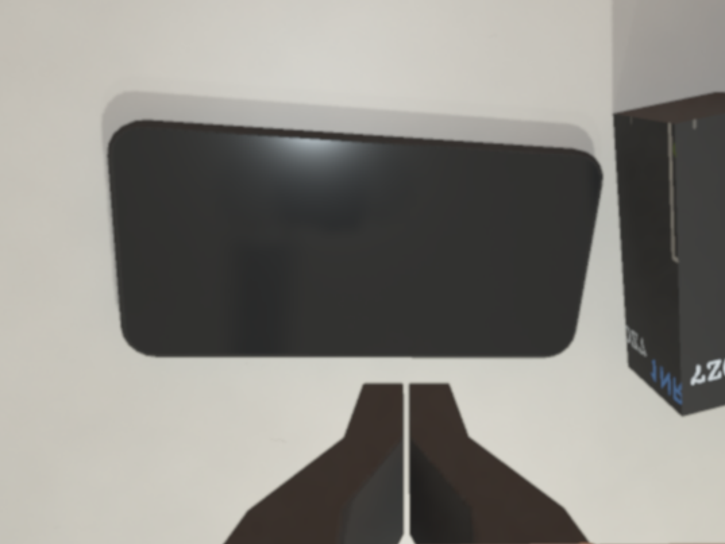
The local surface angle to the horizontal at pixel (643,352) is 90 deg.
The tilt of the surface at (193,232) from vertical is 90 deg.
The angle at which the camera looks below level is 72 deg.
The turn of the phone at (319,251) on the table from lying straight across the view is 3 deg.
